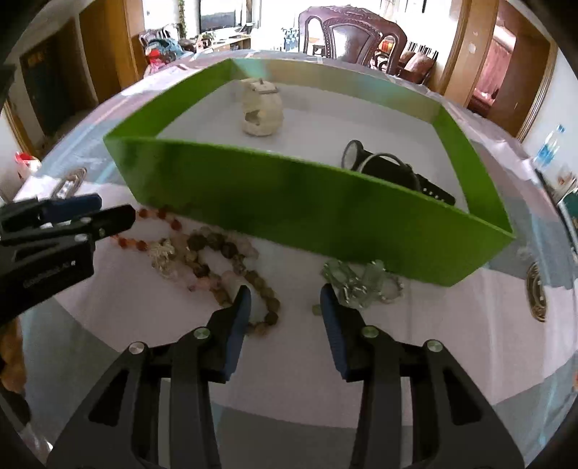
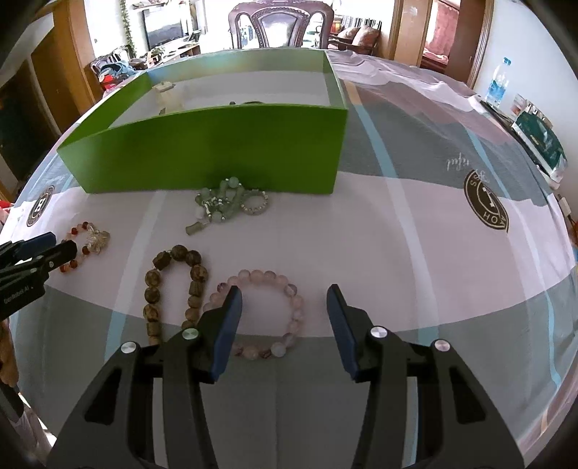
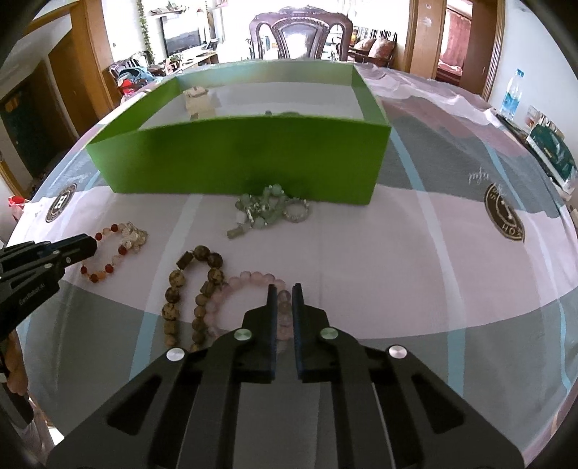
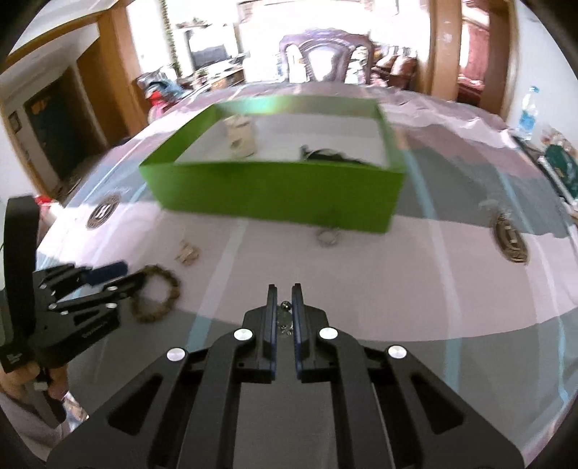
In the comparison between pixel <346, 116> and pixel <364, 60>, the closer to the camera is pixel <346, 116>.
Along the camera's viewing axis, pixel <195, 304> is 176 mm out.
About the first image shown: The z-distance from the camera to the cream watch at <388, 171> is 160 mm.
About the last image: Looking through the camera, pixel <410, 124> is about 365 mm away.
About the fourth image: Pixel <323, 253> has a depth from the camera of 197 mm.
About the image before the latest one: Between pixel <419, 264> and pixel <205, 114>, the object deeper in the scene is pixel <205, 114>.
